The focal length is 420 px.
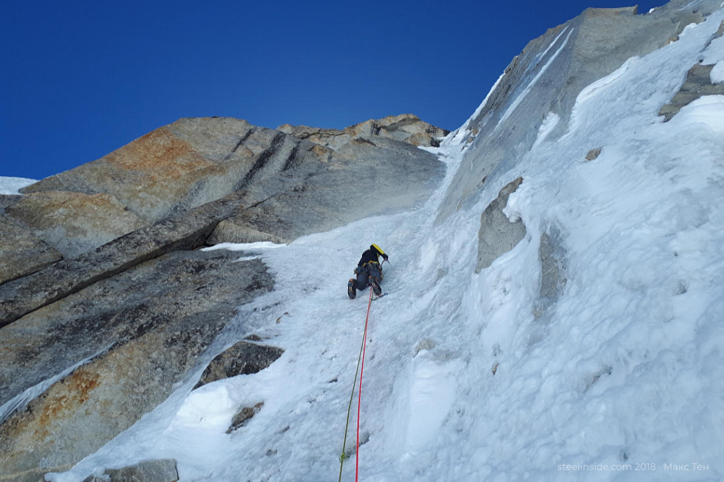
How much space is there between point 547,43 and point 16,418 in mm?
26639

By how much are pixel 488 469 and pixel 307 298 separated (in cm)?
850

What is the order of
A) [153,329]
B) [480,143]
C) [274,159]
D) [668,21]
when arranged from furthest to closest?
[274,159], [480,143], [668,21], [153,329]

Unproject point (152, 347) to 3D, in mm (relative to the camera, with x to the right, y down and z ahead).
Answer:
(-4601, 2340, 9133)

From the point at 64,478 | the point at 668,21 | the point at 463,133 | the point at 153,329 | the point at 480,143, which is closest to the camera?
the point at 64,478

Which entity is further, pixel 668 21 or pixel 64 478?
pixel 668 21

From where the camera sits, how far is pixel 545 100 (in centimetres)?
1338

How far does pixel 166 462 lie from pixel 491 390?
17.1 feet

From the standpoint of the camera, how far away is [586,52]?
1355cm

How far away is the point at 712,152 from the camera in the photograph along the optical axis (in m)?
4.86

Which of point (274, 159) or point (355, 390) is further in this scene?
point (274, 159)

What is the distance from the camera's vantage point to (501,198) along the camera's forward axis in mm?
8469

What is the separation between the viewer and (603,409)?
337cm

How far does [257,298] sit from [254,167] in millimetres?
12445

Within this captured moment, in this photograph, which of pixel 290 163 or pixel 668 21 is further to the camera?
pixel 290 163

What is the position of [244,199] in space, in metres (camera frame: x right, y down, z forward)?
(-5.48, -1.94, 19.42)

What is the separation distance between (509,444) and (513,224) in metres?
4.49

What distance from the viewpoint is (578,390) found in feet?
12.3

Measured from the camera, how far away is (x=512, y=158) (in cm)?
1184

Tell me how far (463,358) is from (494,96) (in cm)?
2896

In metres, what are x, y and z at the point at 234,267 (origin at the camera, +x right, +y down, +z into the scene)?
(-4.29, 0.91, 14.00)

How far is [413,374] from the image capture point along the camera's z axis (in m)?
5.88

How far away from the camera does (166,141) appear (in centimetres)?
2267
